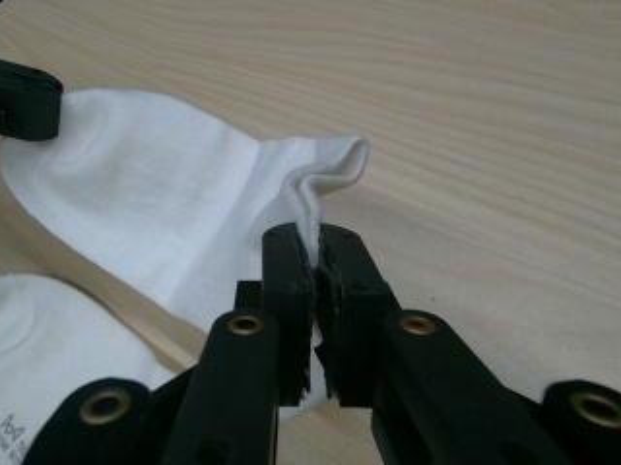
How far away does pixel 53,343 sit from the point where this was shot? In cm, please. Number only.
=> 17.6
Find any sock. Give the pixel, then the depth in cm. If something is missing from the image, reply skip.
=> 152,194, 17.4cm
